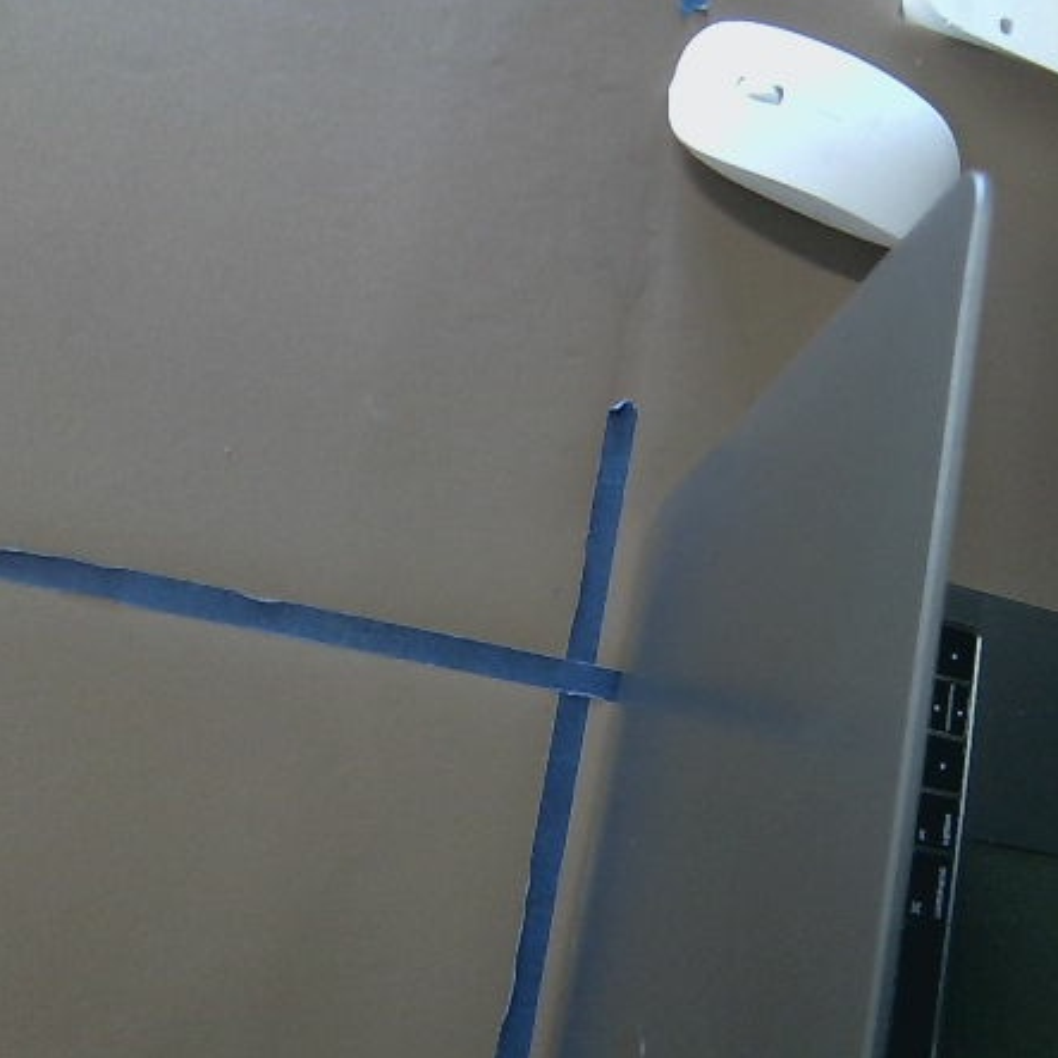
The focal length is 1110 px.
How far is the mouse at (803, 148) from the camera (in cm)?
39.5
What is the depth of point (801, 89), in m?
0.373
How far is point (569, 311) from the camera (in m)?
0.355
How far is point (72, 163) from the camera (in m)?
0.310
